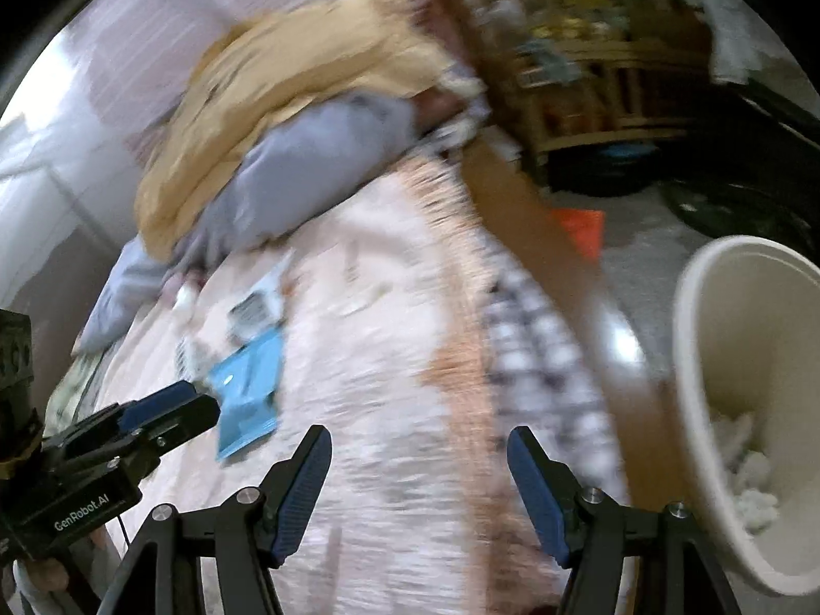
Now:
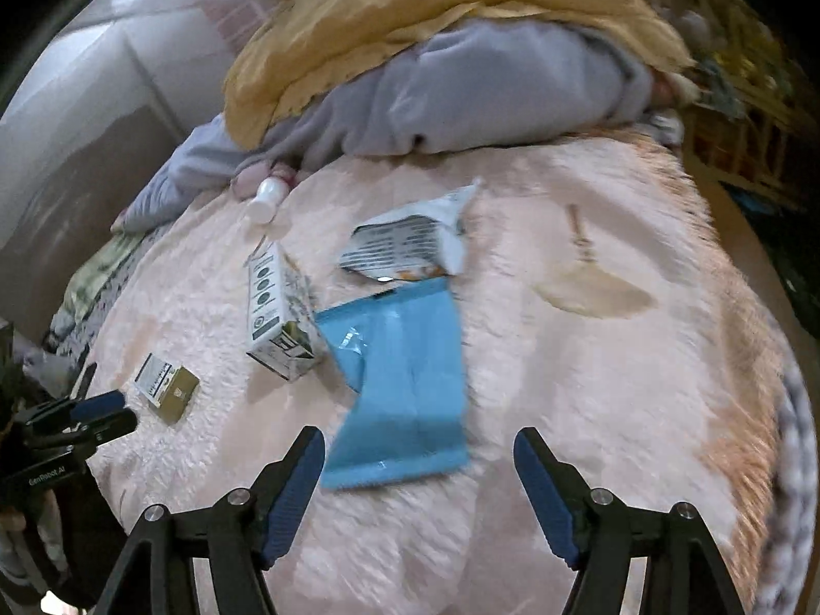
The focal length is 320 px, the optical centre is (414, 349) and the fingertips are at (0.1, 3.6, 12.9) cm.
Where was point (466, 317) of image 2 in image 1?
[285, 346]
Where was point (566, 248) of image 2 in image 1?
[343, 277]
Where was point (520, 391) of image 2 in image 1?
[305, 376]
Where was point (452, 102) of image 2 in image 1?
[268, 201]
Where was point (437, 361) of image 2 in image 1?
[263, 375]
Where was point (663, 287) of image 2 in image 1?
[400, 273]
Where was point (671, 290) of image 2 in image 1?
[405, 273]
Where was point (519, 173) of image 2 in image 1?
[324, 232]
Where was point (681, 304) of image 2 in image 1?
[412, 279]
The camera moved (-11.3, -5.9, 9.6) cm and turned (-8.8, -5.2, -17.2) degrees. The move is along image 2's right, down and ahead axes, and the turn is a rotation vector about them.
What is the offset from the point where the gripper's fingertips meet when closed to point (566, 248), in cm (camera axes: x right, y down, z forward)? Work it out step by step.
Same point in image 1: (343, 277)
Lens distortion: too large to triangulate
Estimated depth: about 18.9 cm
Right of the camera: about 10.2 cm
Down from the camera: about -6.8 cm
From the fingertips = (right, down, depth) - fingertips = (10.2, -6.8, 18.9) - (0.1, 3.6, 12.9) = (10.1, -10.4, 6.0) cm
Between the fingers? no
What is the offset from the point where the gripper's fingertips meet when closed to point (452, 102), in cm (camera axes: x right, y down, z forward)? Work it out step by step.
Same point in image 1: (268, 201)
Lens distortion: too large to triangulate
Estimated depth: about 21.0 cm
Right of the camera: about 3.2 cm
Down from the camera: about -21.1 cm
From the fingertips = (right, down, depth) - fingertips = (3.2, -21.1, 21.0) - (0.1, 3.6, 12.9) = (3.1, -24.7, 8.1) cm
Between the fingers? no
